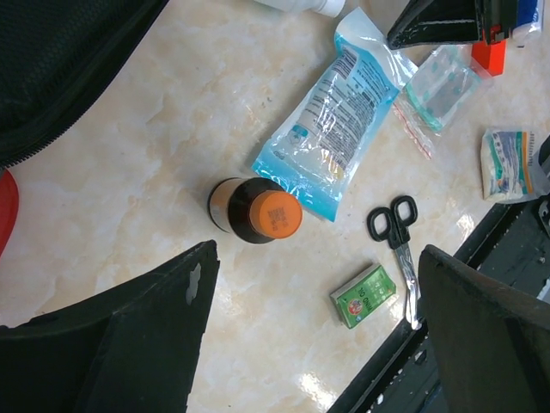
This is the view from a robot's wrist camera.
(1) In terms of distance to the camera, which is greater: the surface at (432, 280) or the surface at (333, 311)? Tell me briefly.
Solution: Farther: the surface at (333, 311)
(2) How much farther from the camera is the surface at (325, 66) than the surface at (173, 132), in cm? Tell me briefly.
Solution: Around 4.4 cm, I think.
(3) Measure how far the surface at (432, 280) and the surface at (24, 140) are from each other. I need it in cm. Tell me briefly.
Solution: 18.6 cm
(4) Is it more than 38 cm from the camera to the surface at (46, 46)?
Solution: No.
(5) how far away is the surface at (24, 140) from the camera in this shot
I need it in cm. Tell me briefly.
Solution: Estimated at 18.0 cm.
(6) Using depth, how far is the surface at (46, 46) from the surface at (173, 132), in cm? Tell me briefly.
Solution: Somewhere around 10.3 cm.
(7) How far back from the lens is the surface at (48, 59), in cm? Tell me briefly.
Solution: Approximately 19.7 cm.
